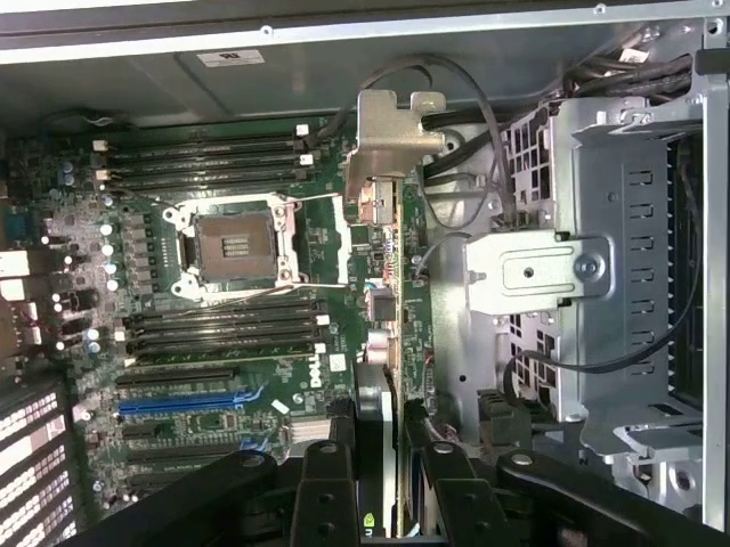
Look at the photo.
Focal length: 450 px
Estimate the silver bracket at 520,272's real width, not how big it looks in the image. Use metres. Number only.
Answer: 0.048
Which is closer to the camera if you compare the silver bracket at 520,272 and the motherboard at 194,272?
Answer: silver bracket
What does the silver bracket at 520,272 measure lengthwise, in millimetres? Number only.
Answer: 86
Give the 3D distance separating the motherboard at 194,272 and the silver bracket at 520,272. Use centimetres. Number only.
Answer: 23.2
